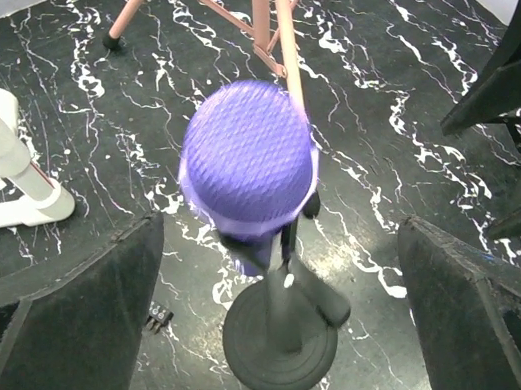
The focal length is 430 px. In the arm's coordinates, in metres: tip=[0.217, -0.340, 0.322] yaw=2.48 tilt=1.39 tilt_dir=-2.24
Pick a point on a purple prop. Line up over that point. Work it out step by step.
Purple prop: pixel (247, 170)
Going straight down, the gripper lands at: (278, 223)
Gap right in the picture ≈ -0.011 m
Gap up in the picture ≈ 0.007 m
Picture right, in the arm's axes = (cos(yaw), sin(yaw)) = (cos(2.48), sin(2.48)) = (-0.789, 0.614)
Picture up, in the arm's axes = (-sin(yaw), cos(yaw)) = (-0.614, -0.789)
Move = gap right × picture right + gap up × picture up = -0.011 × (-0.789, 0.614) + 0.007 × (-0.614, -0.789) = (0.004, -0.012) m
Target = tip + move = (0.217, -0.340) + (0.004, -0.012) = (0.221, -0.352) m
Distance to move = √(0.004² + (-0.012)²) = 0.013 m
Lined up to begin with (within 0.02 m)? 0.013 < 0.02, so yes
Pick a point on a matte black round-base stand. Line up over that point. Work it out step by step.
Matte black round-base stand: pixel (282, 368)
Going straight down, the gripper lands at: (278, 223)
Gap right in the picture ≈ 0.013 m
Gap up in the picture ≈ -0.022 m
Picture right, in the arm's axes = (cos(yaw), sin(yaw)) = (cos(2.48), sin(2.48)) = (-0.789, 0.614)
Picture up, in the arm's axes = (-sin(yaw), cos(yaw)) = (-0.614, -0.789)
Move = gap right × picture right + gap up × picture up = 0.013 × (-0.789, 0.614) + (-0.022) × (-0.614, -0.789) = (0.003, 0.025) m
Target = tip + move = (0.217, -0.340) + (0.003, 0.025) = (0.220, -0.315) m
Distance to move = √(0.003² + 0.025²) = 0.025 m
Lined up to begin with (within 0.02 m)? 0.025 ≥ 0.02, so no
